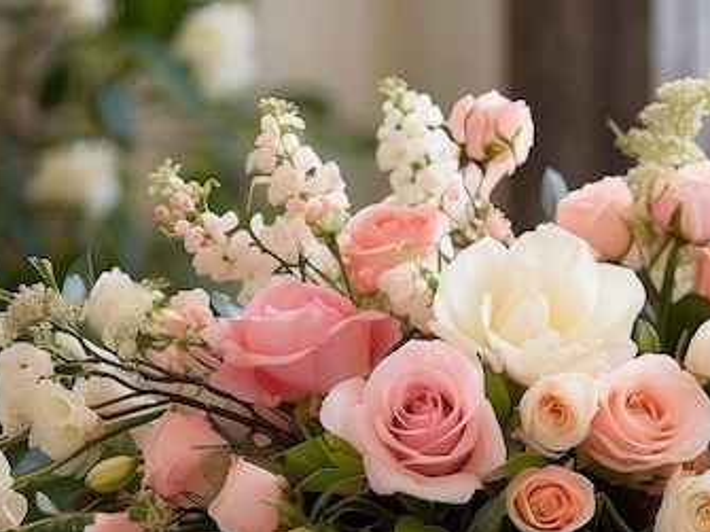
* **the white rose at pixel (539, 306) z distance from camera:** 1.60m
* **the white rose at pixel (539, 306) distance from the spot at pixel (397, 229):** 0.13m
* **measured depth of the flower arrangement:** 1.58m
